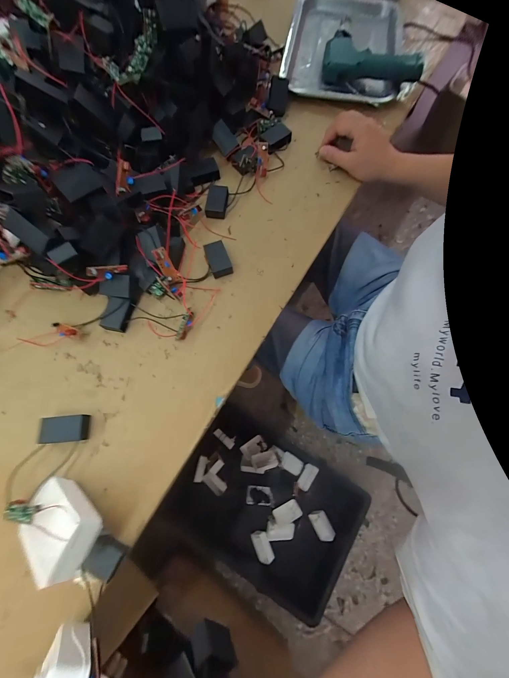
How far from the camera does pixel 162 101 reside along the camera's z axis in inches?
14.54

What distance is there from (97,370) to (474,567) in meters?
0.398

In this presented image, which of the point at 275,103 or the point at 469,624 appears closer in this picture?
the point at 469,624

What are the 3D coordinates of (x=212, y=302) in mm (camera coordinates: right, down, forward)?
(-57, -50, 366)

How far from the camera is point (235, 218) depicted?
1.339 ft

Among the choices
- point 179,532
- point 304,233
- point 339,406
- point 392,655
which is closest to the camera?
point 392,655

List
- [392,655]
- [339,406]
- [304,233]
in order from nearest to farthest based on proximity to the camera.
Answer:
[392,655] < [304,233] < [339,406]

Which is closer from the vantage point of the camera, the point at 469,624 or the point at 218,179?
the point at 469,624

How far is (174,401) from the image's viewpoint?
33.2 centimetres

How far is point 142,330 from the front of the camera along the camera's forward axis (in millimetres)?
355

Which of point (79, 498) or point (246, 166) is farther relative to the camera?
point (246, 166)

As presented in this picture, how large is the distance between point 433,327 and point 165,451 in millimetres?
314

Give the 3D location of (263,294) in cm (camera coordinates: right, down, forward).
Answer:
(1.2, -6.2, 37.0)

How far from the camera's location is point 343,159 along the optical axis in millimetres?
416

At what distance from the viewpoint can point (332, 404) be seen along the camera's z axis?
0.469 meters

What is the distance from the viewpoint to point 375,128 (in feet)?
1.256

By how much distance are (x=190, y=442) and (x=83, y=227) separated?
0.964ft

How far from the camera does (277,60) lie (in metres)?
0.520

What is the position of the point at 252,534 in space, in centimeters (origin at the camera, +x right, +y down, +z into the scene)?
(-0.5, 68.9, 93.5)

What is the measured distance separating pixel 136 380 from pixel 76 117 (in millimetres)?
344

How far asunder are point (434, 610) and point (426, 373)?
18.3 centimetres

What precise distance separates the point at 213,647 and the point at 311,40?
967mm

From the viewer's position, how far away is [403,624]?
0.850ft
